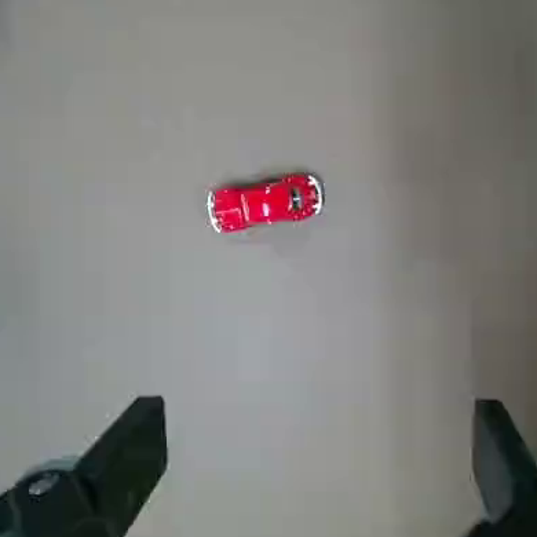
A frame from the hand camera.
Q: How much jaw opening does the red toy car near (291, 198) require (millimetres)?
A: approximately 41 mm
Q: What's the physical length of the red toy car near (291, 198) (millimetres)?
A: approximately 118 mm
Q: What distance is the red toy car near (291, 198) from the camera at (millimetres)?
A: approximately 533 mm
